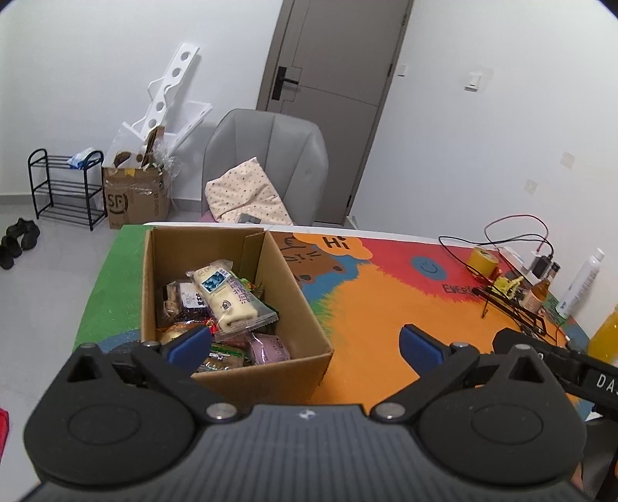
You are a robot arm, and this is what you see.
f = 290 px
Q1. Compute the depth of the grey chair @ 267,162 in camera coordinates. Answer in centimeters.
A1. Somewhere near 109.8 cm.

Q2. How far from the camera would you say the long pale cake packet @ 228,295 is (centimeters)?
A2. Around 29.1 cm.

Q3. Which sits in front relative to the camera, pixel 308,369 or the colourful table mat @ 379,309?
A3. Looks like pixel 308,369.

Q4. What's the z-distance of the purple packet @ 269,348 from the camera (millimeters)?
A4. Its depth is about 291 mm.

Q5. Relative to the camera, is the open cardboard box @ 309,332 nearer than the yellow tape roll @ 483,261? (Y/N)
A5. Y

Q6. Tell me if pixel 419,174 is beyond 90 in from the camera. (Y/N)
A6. N

